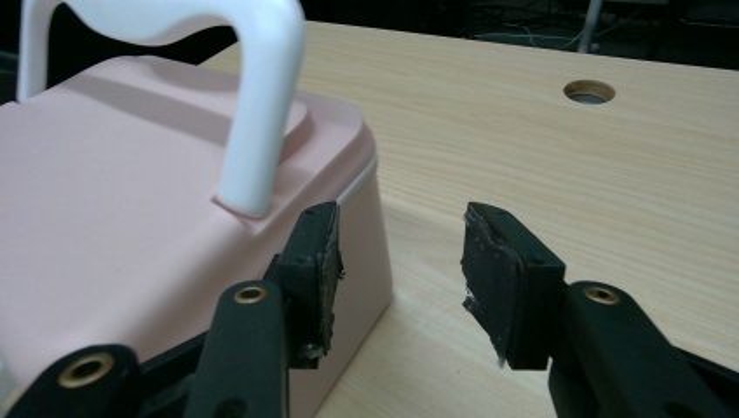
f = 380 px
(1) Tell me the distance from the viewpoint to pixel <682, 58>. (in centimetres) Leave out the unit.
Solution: 141.3
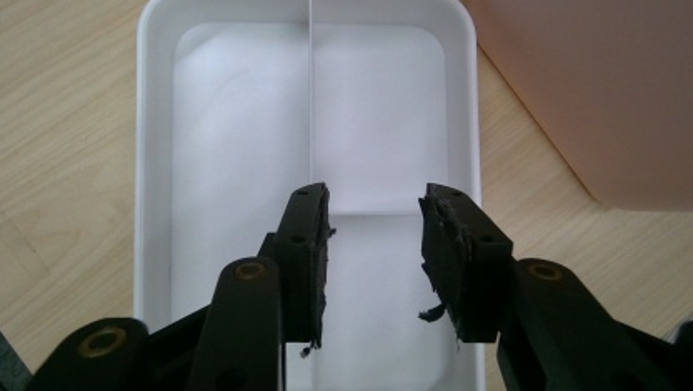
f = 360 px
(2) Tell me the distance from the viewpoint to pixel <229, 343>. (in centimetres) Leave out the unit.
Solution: 5.4
